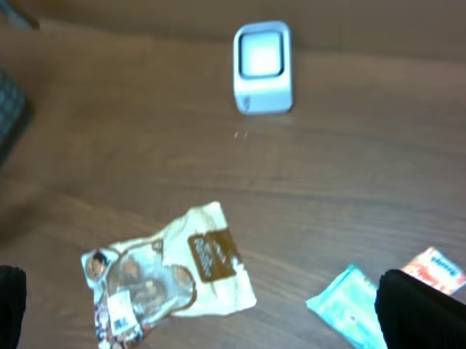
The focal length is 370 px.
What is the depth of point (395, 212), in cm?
49.1
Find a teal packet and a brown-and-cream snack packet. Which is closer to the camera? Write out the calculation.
Teal packet: at (344, 305), depth ≈ 43.5 cm
Brown-and-cream snack packet: at (172, 273), depth ≈ 51.3 cm
Depths: 43.5 < 51.3
Closer to the camera: teal packet
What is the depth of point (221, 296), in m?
0.490
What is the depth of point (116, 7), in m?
0.777
